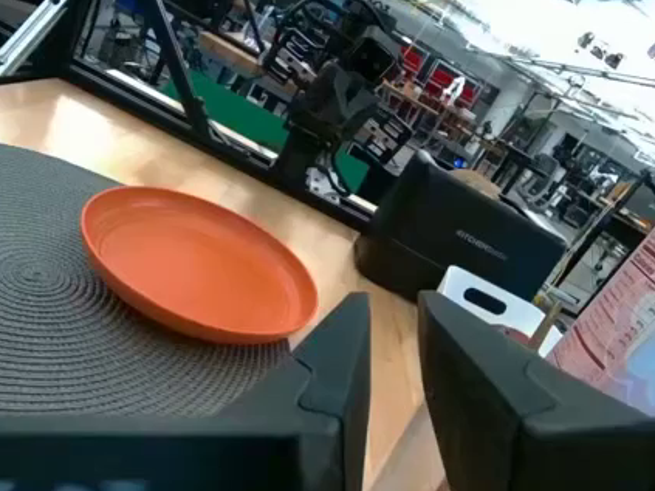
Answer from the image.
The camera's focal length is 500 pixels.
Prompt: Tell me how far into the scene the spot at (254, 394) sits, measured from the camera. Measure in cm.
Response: ~6.6 centimetres

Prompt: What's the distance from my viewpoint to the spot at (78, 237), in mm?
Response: ~386 millimetres

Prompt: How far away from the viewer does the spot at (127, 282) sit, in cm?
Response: ~33.5 centimetres

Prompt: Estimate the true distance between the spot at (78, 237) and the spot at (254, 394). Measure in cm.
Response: ~36.8 centimetres

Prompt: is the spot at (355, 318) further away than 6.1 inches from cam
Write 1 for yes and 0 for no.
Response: 0

